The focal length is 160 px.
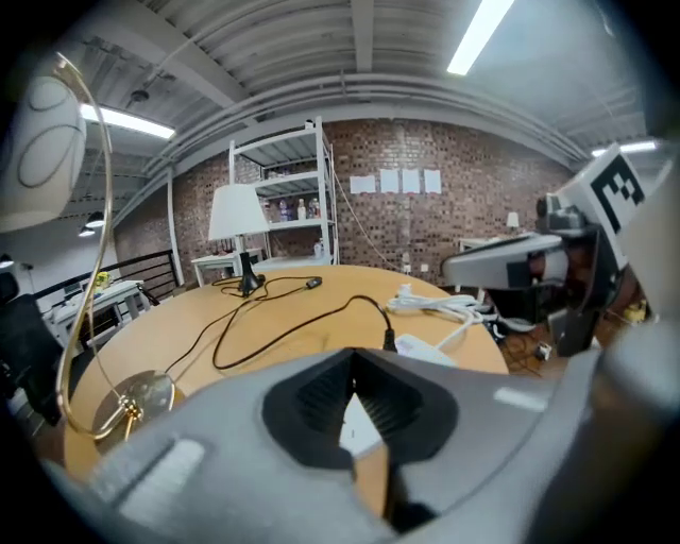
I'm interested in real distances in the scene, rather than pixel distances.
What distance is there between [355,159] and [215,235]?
1.727m

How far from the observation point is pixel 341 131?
150.6 cm

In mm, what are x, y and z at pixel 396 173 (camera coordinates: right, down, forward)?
(596, -1079, 1591)

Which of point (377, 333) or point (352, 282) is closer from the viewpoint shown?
point (377, 333)

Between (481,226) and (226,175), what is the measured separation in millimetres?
3497

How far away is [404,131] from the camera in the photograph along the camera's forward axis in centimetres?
143.8

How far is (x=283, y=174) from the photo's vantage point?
5.559 ft

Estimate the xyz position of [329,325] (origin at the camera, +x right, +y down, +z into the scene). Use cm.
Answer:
(-2.7, 10.8, 29.3)

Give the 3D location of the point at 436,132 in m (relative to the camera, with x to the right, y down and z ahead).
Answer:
(1.104, -1.644, 1.391)

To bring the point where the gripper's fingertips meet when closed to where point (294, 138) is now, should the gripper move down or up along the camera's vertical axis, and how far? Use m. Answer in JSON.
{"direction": "up", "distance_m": 1.194}

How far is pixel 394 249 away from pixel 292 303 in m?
1.638

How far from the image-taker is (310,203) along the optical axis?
1.401 meters

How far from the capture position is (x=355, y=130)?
149.1cm

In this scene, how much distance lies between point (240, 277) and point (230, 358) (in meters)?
0.552

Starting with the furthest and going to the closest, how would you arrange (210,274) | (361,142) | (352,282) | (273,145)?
(210,274)
(361,142)
(273,145)
(352,282)

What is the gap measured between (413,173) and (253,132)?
7.026 feet

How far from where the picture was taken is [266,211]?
4.679 ft

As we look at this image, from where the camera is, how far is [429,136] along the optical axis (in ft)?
4.653

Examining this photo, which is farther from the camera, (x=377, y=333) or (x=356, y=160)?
(x=356, y=160)

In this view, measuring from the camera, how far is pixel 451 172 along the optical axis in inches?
59.39

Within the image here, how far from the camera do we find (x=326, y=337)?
0.845 ft

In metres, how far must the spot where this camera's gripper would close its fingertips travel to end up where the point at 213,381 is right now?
0.217

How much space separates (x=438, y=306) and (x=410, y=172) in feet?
6.005

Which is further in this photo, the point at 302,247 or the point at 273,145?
the point at 302,247

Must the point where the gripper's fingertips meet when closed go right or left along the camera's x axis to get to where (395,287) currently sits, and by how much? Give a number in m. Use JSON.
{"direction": "right", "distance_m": 0.147}

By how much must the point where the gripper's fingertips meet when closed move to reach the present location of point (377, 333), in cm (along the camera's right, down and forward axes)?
(5.0, 5.8, 15.1)

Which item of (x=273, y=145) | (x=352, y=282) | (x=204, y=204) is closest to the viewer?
(x=352, y=282)
